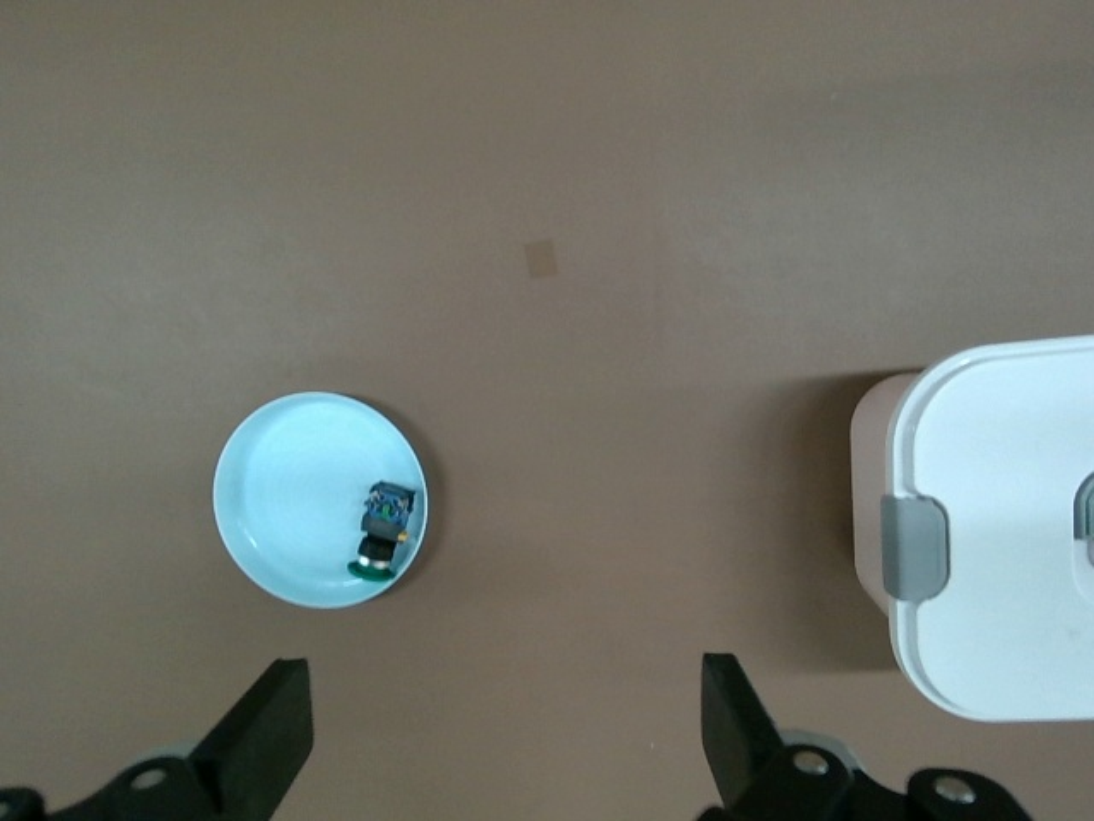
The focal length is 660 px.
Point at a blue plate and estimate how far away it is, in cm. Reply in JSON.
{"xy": [282, 505], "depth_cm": 57.8}
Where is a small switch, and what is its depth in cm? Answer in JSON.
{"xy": [388, 522], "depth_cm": 54.7}
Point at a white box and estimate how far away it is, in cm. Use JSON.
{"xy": [1000, 531], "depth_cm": 39.6}
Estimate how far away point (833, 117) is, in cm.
52.5
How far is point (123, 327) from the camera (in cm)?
57.2
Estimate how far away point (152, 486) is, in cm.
58.5
